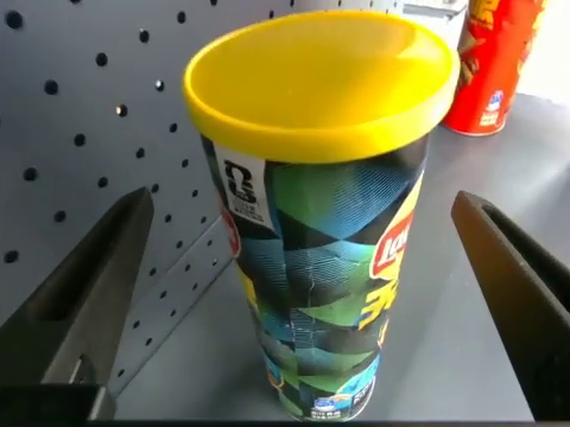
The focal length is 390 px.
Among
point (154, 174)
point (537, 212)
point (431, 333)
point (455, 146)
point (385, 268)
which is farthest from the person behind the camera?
point (455, 146)

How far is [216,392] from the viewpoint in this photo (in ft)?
0.770

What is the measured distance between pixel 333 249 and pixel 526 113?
1.381 feet

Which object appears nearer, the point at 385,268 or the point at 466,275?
the point at 385,268

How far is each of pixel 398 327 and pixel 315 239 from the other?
185 millimetres

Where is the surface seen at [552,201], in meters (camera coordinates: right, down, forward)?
(0.221, -0.010, 0.327)

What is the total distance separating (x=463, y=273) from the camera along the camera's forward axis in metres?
0.283

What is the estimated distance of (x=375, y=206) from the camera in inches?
3.67

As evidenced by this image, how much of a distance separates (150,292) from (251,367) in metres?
0.079

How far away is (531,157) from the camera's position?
14.65 inches

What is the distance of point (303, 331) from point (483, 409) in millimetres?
148

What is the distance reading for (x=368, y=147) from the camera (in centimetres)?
7.9

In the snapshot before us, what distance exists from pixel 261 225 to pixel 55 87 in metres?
0.111

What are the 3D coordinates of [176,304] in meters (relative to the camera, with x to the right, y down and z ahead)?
(-0.073, 0.061, 0.258)

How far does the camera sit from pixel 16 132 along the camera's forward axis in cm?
14.2

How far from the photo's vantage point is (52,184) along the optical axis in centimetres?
16.0

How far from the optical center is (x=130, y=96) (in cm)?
18.0

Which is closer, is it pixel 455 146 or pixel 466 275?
pixel 466 275

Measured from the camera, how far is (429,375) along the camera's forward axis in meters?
0.233

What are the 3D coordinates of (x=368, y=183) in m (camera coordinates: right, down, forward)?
(0.018, -0.006, 0.087)

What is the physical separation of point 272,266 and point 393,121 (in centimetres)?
5.5

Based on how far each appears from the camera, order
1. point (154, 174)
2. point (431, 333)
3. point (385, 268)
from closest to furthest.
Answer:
point (385, 268) → point (154, 174) → point (431, 333)

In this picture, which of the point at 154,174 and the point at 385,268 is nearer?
the point at 385,268
